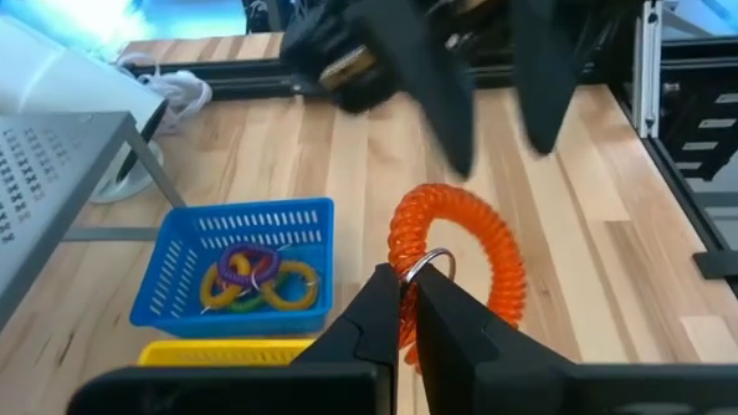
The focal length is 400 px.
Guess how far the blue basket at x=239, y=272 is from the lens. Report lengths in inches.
13.7 in
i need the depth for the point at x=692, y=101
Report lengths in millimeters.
547 mm
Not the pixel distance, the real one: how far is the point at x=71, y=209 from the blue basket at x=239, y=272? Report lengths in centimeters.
13.5 cm
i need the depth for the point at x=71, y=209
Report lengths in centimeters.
24.9 cm
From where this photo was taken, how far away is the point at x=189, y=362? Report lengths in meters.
0.294 m
